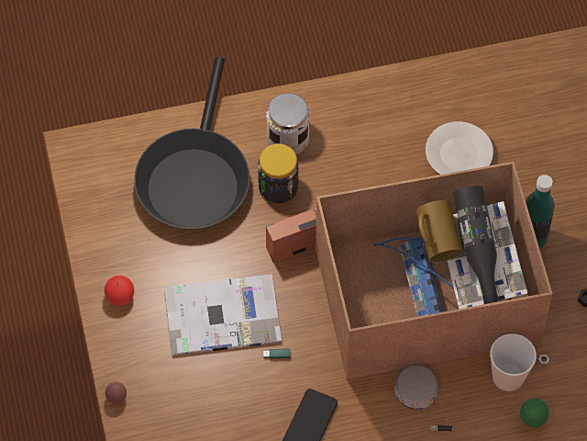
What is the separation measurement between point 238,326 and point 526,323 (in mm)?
578

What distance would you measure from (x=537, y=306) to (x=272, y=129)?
690 millimetres

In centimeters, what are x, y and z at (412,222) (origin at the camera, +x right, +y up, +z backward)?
(24.3, -0.5, -436.8)

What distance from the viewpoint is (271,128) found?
4.422 m

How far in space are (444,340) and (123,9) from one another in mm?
1964

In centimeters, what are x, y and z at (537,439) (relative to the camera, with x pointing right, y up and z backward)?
(48.0, -43.0, -419.0)

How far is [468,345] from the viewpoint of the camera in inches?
166.48

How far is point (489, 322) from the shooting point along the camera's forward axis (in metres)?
4.154

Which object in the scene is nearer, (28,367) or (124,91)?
(28,367)

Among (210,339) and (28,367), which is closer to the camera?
(210,339)

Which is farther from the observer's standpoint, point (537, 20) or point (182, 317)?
point (537, 20)

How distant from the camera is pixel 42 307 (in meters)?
5.370

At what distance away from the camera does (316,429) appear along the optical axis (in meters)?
4.190

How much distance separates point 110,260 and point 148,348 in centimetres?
21.6

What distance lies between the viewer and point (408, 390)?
420.2 cm

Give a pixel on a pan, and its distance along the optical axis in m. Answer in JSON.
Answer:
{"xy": [193, 172], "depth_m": 4.474}

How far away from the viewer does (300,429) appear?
4190 mm

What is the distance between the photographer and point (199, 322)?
4299 mm
